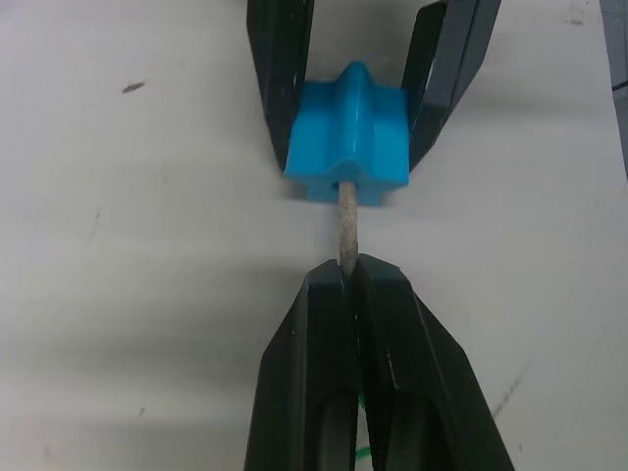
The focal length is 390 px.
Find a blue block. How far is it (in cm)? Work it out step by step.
Location: (349, 136)
Edges: (346, 181), (355, 62)
Size in pixels = √((355 - 346)² + (181 - 62)²) = 119 px
Real size ≈ 3.2 cm
Depth = focal length · real size / size in pixels = 390 · 3.2 / 119 = 10.5 cm
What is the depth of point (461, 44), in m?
0.09
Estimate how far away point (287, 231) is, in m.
0.12
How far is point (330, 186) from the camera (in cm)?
11.1
